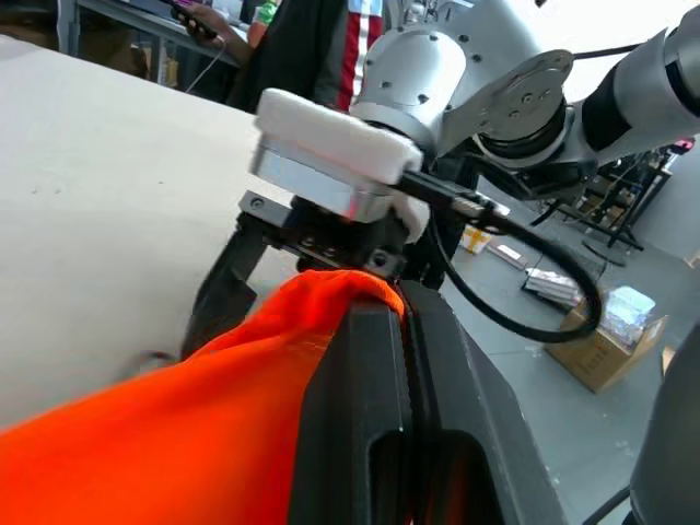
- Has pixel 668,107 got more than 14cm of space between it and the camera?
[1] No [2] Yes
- [2] Yes
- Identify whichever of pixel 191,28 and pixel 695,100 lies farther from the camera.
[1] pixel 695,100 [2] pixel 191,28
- [2] pixel 191,28
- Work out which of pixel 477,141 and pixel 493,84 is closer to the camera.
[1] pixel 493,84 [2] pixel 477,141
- [1] pixel 493,84
